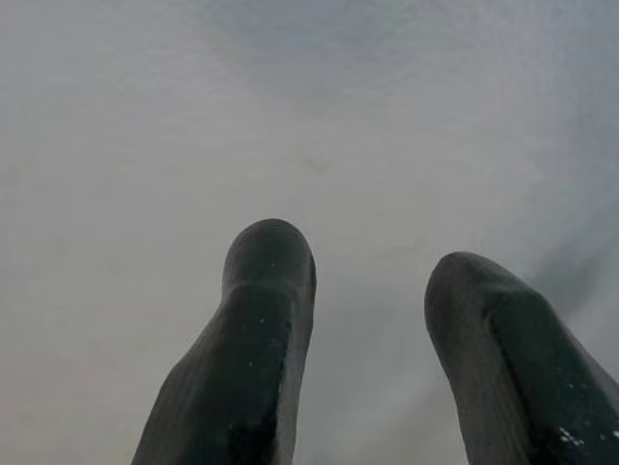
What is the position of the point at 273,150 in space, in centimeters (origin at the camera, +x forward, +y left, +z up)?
(27.7, 1.9, 4.4)

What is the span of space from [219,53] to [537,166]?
0.18 meters

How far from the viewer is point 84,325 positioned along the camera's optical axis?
39.3 cm

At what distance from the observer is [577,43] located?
0.749 ft

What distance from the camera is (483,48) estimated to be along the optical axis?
0.766 ft

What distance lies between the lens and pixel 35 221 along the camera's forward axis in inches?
12.79

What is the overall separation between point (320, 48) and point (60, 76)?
0.426 feet

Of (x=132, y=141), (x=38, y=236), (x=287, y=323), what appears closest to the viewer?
(x=287, y=323)

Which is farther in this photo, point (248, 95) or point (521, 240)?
point (521, 240)

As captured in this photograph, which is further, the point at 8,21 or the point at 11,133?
the point at 11,133

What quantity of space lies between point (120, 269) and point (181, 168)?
0.10m

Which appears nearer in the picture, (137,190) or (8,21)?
(8,21)

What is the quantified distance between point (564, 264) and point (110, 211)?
0.29m

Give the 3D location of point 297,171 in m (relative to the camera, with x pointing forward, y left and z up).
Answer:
(0.285, 0.006, 0.034)

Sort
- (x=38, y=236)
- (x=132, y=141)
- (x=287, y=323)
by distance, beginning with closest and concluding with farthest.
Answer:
(x=287, y=323) < (x=132, y=141) < (x=38, y=236)

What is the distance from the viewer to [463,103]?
251mm

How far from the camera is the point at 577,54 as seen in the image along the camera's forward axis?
232 mm

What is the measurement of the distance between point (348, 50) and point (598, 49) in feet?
0.38

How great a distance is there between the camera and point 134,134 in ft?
0.91

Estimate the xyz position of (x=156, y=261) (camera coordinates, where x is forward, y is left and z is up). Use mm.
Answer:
(340, 100, -19)

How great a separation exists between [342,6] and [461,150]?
97 mm

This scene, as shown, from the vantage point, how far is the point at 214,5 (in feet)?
0.76

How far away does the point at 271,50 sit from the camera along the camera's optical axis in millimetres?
242
